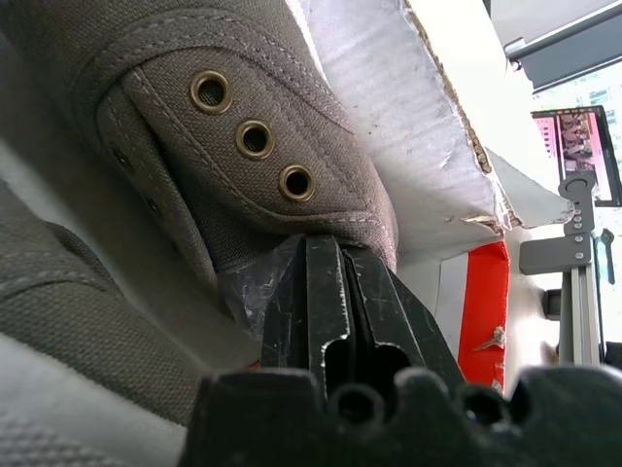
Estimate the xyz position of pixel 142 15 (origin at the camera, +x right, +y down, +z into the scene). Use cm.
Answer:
(-3.2, -4.2, 7.3)

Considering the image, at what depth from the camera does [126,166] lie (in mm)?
90

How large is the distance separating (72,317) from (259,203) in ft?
0.142

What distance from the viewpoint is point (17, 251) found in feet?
0.226

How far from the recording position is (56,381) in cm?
6.2

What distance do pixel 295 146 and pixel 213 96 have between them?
0.021m

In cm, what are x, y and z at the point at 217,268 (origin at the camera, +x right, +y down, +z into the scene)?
(-2.3, 0.9, 10.1)

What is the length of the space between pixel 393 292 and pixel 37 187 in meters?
0.090

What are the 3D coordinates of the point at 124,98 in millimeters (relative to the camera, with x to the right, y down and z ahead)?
(-37, -27, 77)

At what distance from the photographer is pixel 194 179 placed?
0.088m

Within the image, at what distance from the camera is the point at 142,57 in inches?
2.88

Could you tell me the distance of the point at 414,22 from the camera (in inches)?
4.53

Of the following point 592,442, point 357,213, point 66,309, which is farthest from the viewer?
point 357,213

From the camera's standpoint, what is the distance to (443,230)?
0.152 metres

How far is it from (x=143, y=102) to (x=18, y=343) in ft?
0.161

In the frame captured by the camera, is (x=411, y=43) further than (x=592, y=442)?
Yes

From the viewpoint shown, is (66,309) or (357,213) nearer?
(66,309)

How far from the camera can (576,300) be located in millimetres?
310

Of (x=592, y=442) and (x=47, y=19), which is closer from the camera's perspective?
(x=592, y=442)

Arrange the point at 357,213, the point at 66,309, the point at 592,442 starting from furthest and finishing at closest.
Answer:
the point at 357,213 > the point at 66,309 > the point at 592,442

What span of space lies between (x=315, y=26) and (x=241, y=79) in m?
0.055

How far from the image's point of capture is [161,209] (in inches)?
3.66

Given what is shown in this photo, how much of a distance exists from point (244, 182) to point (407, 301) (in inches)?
1.69
